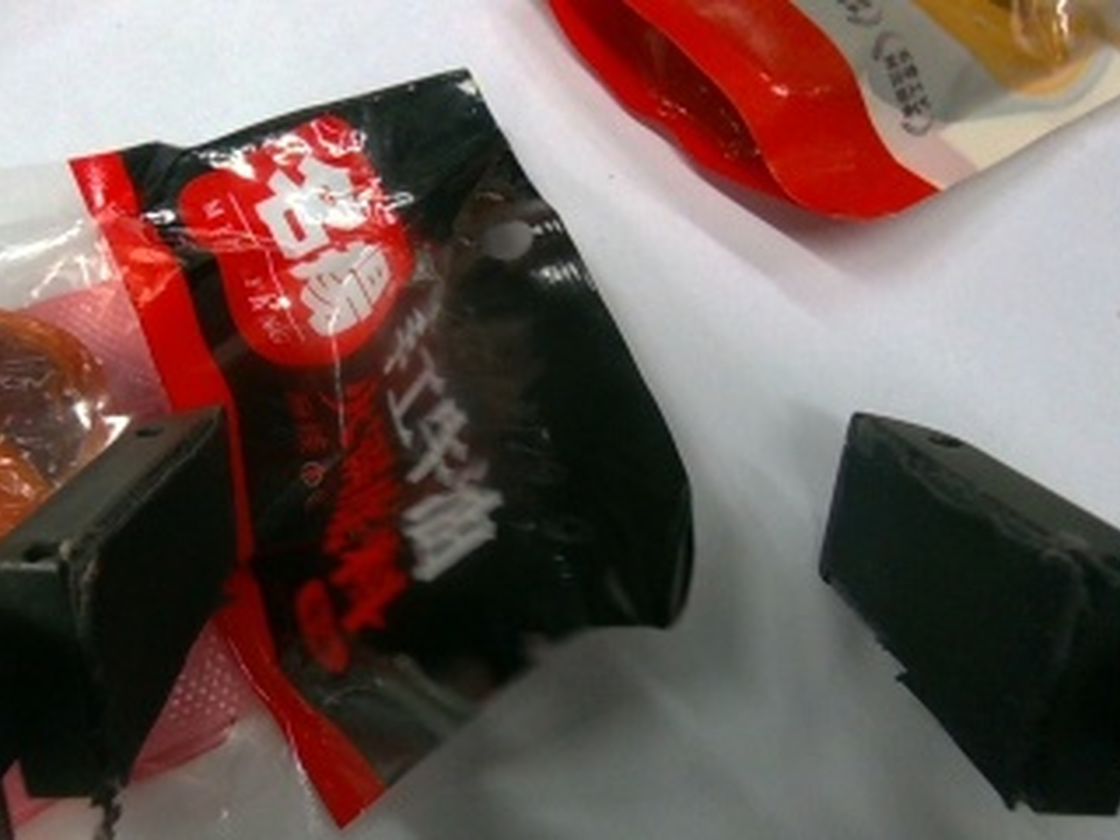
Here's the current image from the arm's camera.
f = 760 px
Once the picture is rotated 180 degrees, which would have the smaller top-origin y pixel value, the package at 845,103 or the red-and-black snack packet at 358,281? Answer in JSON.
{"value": "the red-and-black snack packet"}

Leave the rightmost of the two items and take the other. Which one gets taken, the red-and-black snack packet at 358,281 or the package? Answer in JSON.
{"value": "the red-and-black snack packet"}

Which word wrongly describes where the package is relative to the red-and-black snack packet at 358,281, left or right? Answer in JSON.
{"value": "left"}

